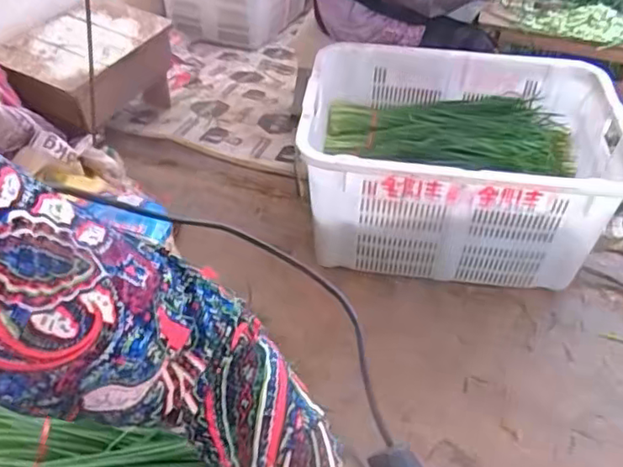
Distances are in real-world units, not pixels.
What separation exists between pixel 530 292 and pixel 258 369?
3.612 ft

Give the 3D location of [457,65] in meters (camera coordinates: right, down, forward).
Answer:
(0.346, -0.397, 1.379)

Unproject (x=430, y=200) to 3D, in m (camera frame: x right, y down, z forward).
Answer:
(0.233, -0.065, 1.146)

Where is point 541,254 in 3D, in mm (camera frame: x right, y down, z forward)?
(479, 44, 1204)

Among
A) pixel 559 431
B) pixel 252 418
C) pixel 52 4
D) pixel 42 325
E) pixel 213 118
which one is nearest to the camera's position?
pixel 42 325

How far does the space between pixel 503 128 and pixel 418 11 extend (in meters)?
0.37

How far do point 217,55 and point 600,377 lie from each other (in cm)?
162.1

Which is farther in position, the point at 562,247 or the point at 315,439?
the point at 562,247

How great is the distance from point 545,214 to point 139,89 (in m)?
1.24

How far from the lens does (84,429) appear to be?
2.780 ft

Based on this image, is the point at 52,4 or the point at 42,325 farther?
the point at 52,4

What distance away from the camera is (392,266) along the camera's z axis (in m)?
1.32

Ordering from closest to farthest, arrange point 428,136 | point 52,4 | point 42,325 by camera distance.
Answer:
1. point 42,325
2. point 428,136
3. point 52,4

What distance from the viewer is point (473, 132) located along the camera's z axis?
132.5cm

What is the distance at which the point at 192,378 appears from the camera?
0.32 metres

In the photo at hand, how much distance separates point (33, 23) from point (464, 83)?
1.13 m

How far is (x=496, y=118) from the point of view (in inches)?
53.01

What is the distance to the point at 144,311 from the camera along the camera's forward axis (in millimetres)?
282

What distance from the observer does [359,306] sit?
4.114 ft

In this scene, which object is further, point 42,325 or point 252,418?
point 252,418

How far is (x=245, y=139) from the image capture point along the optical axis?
171.2 cm

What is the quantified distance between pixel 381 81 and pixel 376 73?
0.078 feet

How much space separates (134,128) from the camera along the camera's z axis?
1718 mm
